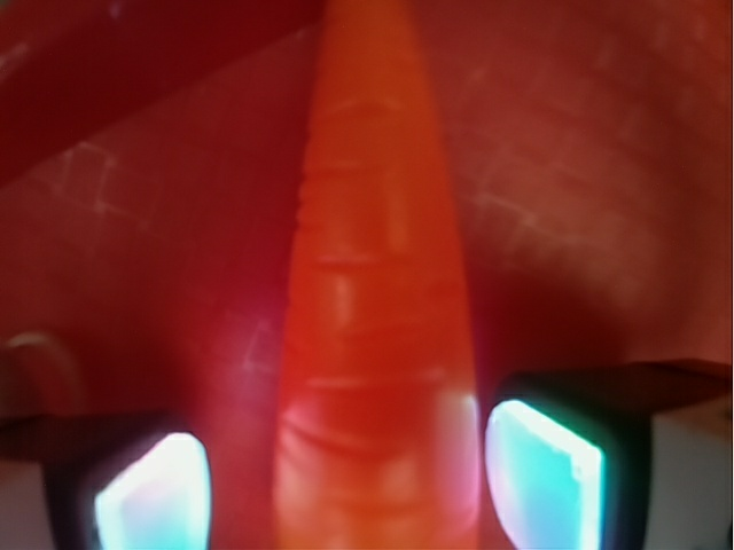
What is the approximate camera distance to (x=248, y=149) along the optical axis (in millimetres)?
74

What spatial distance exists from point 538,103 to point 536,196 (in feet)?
0.060

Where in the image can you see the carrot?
(374, 287)

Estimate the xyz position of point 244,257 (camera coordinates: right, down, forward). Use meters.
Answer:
(-0.021, -0.005, 0.077)

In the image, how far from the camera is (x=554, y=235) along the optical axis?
0.077m

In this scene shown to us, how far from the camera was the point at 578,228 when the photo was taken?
77 mm

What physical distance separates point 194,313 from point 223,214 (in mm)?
22

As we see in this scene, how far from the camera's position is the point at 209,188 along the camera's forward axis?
0.075 m

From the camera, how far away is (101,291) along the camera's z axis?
0.078 m

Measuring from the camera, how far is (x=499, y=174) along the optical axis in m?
0.075

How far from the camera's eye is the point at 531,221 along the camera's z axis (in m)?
0.077

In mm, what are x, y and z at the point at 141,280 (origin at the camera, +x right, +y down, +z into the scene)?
(-44, 0, 78)

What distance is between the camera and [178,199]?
0.076 m

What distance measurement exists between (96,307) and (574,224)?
0.337 feet
